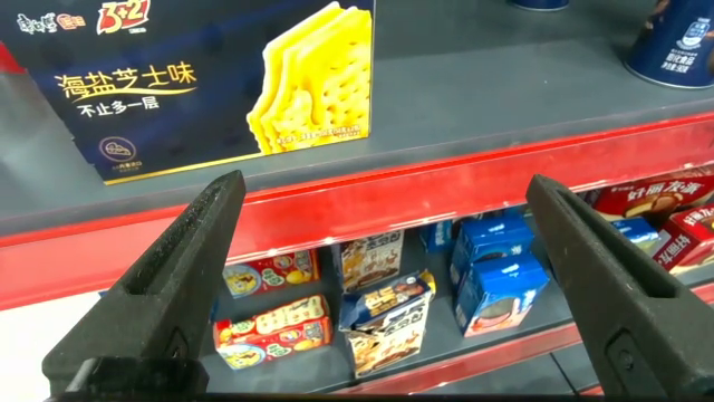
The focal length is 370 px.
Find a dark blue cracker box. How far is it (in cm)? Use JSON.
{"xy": [201, 77], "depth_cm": 17.6}
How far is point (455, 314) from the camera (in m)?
0.581
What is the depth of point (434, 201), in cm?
22.7
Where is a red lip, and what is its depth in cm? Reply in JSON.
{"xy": [447, 178], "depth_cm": 22.1}
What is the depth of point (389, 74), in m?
0.288
